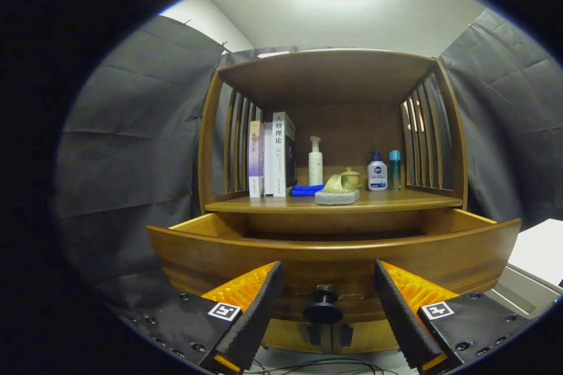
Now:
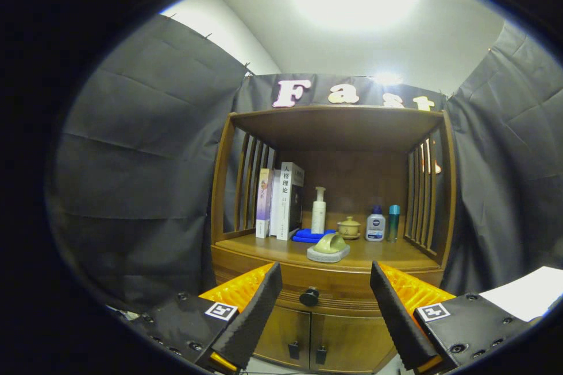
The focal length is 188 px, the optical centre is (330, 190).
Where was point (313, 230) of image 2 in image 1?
[312, 183]
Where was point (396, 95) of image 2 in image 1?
hidden
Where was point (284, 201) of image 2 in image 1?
[278, 152]
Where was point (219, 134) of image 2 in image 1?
[199, 109]
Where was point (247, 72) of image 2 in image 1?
[224, 50]
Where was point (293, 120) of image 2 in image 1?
[281, 69]
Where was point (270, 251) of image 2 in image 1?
[267, 206]
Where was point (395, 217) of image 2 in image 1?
[397, 164]
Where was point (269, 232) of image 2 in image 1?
[264, 191]
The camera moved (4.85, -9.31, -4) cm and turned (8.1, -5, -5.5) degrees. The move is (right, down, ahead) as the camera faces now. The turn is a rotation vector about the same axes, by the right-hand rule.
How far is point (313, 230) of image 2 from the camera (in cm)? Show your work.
In image 1: (312, 183)
Lens distortion: too large to triangulate
Depth by eye ≈ 60.5 cm
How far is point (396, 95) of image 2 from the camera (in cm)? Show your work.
In image 1: hidden, so can't triangulate
Depth by eye ≈ 125.4 cm
